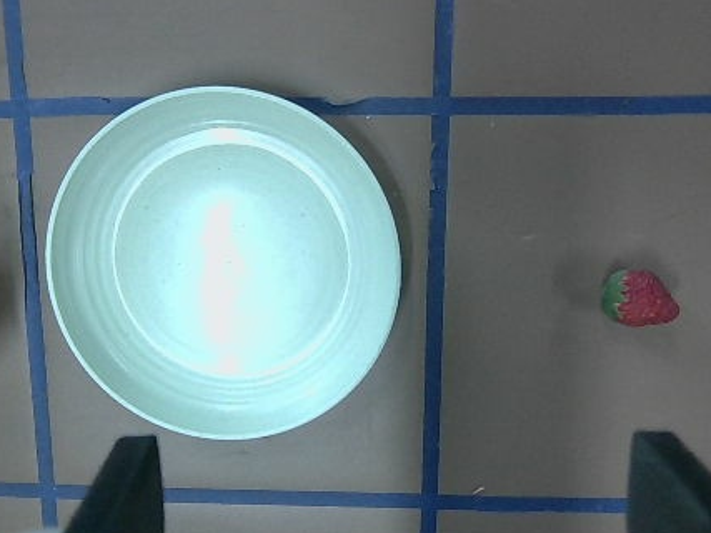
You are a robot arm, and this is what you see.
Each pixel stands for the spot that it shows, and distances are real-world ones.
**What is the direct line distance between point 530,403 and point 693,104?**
Around 18.9 cm

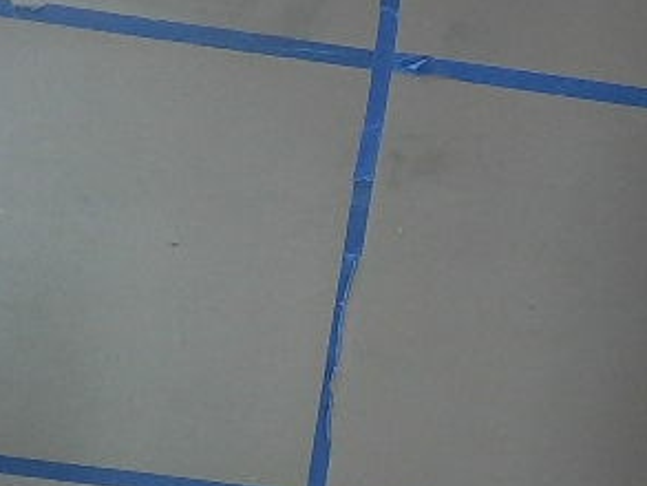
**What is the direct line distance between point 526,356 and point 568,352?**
Around 2.3 cm

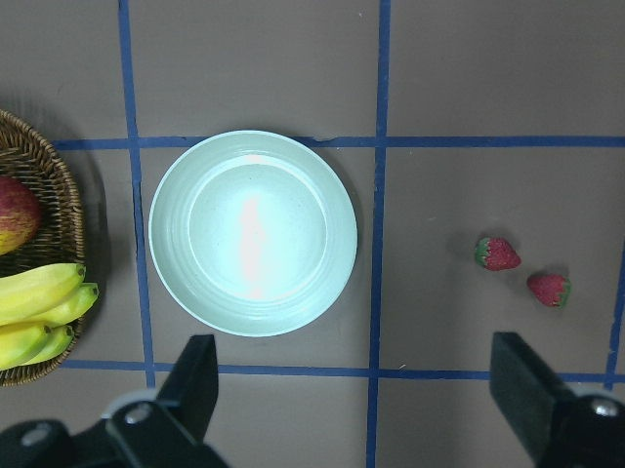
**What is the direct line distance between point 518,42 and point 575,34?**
Around 5.0 cm

